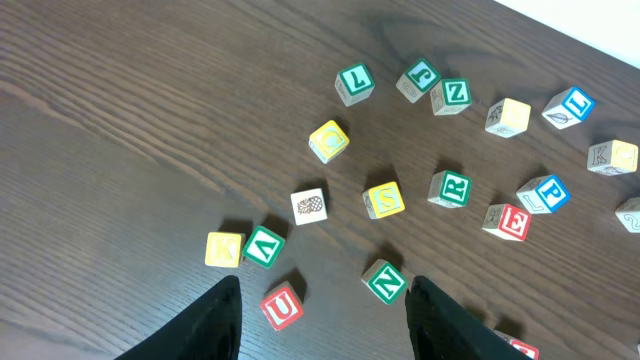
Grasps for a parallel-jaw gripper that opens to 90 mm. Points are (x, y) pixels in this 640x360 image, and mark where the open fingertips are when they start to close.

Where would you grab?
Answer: [[354, 225], [405, 178]]

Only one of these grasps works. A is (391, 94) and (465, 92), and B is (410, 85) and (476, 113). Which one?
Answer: A

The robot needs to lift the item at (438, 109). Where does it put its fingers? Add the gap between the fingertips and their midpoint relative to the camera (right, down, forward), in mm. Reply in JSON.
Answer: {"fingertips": [[421, 118], [444, 74]], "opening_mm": 62, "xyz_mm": [124, -94, 364]}

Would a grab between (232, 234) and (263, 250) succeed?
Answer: No

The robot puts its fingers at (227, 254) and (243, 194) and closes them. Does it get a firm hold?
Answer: No

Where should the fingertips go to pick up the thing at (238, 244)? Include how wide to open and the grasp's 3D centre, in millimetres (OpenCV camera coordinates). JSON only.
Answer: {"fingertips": [[246, 274], [251, 215]], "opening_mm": 58, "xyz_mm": [-73, 64, 323]}

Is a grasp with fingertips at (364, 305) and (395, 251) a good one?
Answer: Yes

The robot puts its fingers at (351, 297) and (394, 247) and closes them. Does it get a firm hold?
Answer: Yes

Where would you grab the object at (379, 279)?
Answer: [[361, 261], [400, 297]]

